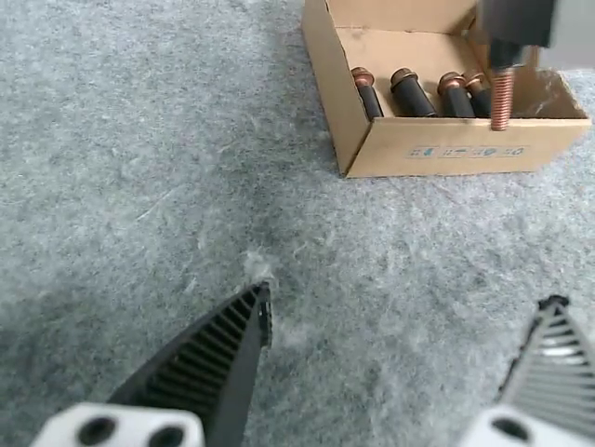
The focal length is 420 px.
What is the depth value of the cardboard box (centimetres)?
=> 36.3 cm
